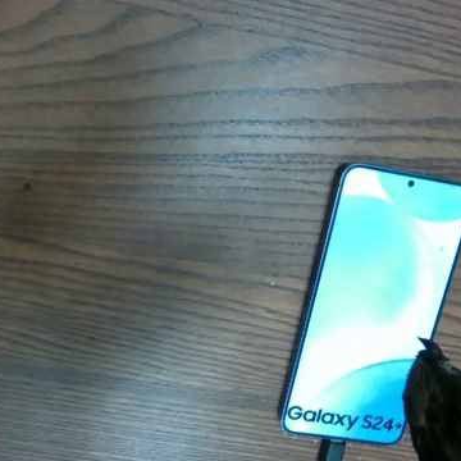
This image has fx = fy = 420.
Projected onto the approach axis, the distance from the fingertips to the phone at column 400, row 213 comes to 13.0 cm.
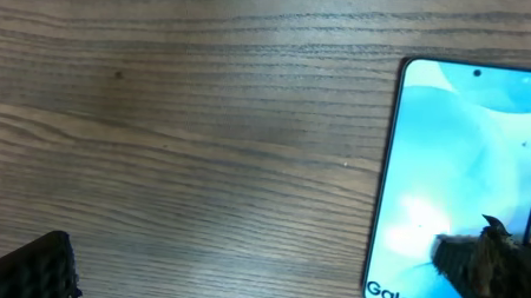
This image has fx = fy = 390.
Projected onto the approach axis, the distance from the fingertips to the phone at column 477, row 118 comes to 12.8 cm.
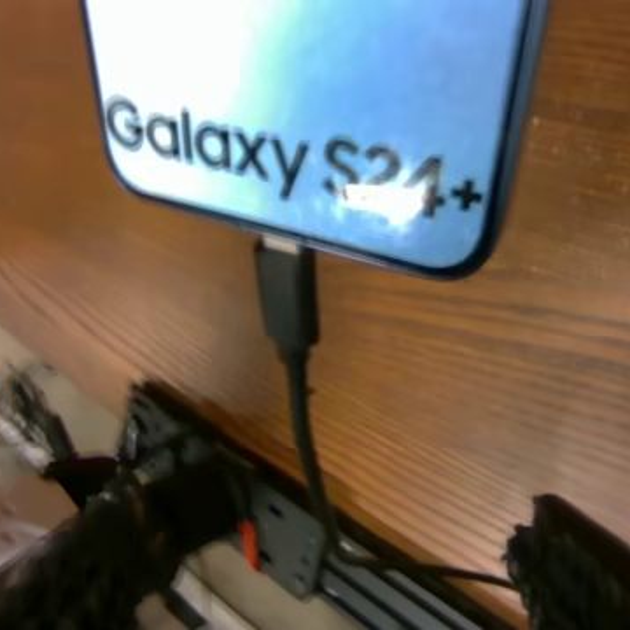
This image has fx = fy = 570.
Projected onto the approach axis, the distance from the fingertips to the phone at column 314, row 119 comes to 1.5 cm.
